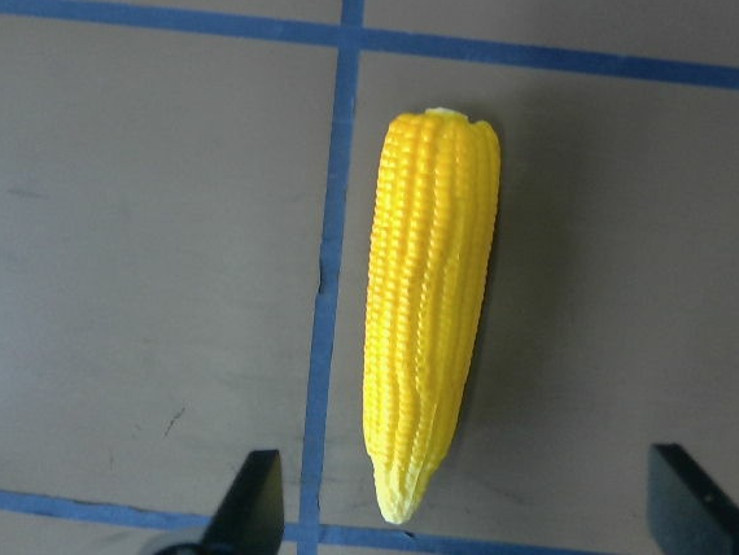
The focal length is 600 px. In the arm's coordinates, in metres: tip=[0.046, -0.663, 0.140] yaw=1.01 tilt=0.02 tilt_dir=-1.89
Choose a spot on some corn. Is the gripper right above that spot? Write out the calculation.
Corn: at (429, 309)
Where the gripper would land: (447, 360)
Gap right in the picture: about -0.007 m
Gap up in the picture: about 0.023 m
Picture right, in the arm's axes = (cos(yaw), sin(yaw)) = (cos(1.01), sin(1.01)) = (0.532, 0.847)
Picture up, in the arm's axes = (-sin(yaw), cos(yaw)) = (-0.847, 0.532)
Move = gap right * picture right + gap up * picture up = -0.007 * (0.532, 0.847) + 0.023 * (-0.847, 0.532) = (-0.023, 0.006) m
Target = tip + move = (0.046, -0.663) + (-0.023, 0.006) = (0.023, -0.657) m
Length of the move = sqrt((-0.023)^2 + 0.006^2) = 0.024 m
Lined up (within 0.02 m)? 0.024 >= 0.02, so no
